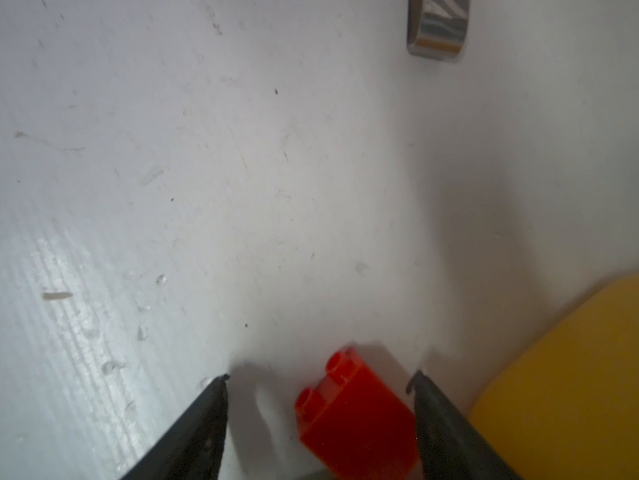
Checking: how far is the point at (519, 48) from the point at (260, 226)? I need it in cm. 14.1
Can you tell how far the red lego at pixel (355, 419) is from the camera? I need it in cm. 9.4
Checking: how far is the tabletop at pixel (148, 187) from my camera right now? I need it in cm. 9.6
Would the point at (260, 226) be more than 20cm from the camera in this shot? Answer yes or no. No.
I'd like the distance from the camera to the point at (439, 78). I need it in cm. 11.6
How much distance separates the camera from the point at (156, 247)? I need it in cm. 9.7
